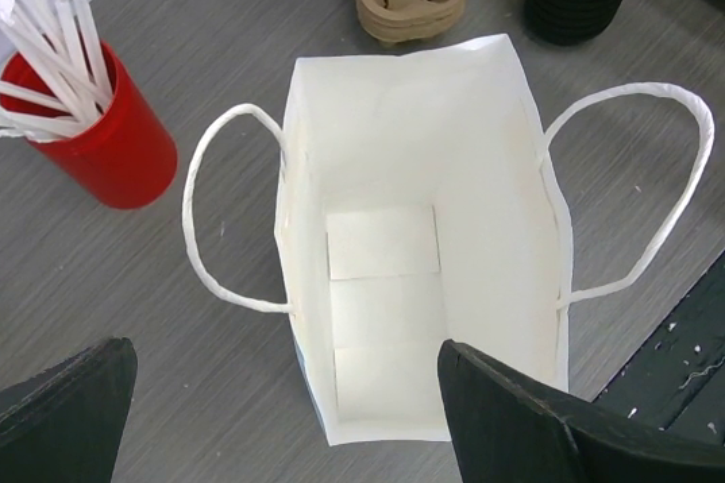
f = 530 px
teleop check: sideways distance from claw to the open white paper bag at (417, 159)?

Laterally, the open white paper bag at (417, 159) lies away from the gripper tips by 9.9cm to the right.

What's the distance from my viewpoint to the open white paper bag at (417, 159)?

Along the camera's viewing axis, the open white paper bag at (417, 159) is 41.0cm out.

